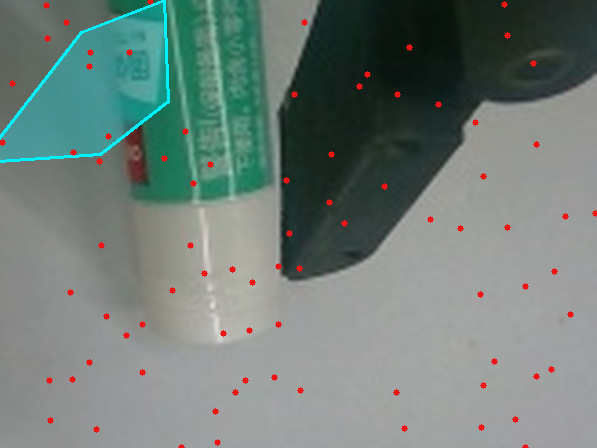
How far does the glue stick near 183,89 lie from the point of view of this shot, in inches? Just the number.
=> 5
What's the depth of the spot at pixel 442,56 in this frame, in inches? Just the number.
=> 3
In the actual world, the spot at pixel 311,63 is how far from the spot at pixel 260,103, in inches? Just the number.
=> 2
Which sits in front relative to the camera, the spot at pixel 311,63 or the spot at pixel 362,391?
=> spot at pixel 311,63
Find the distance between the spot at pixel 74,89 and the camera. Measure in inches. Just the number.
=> 6
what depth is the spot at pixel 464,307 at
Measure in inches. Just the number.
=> 7
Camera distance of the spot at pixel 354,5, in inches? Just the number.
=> 3
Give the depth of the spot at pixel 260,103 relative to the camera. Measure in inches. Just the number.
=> 5
